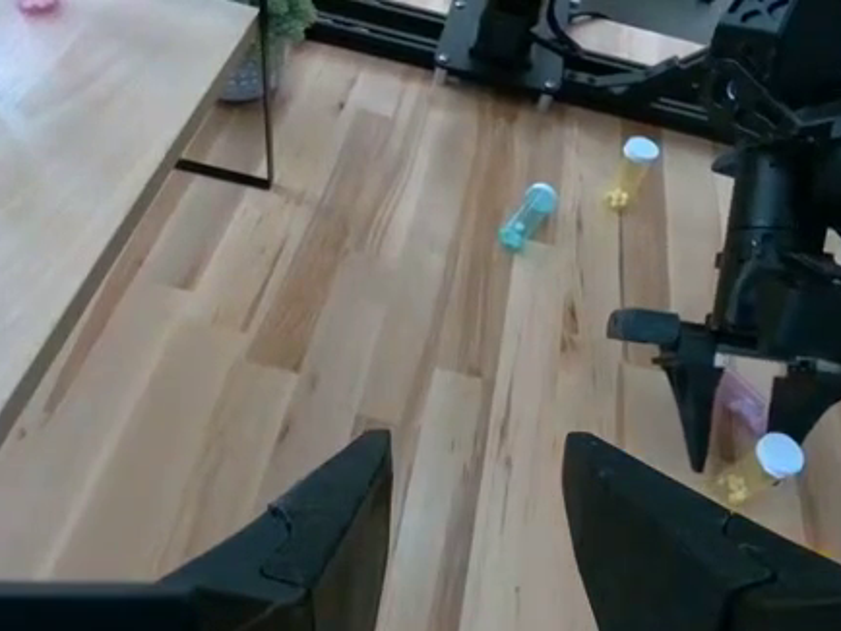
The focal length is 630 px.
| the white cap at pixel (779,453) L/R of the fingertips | right |
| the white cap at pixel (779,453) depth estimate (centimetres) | 37.7 |
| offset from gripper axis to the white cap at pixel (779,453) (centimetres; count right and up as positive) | (19.9, -13.0) |
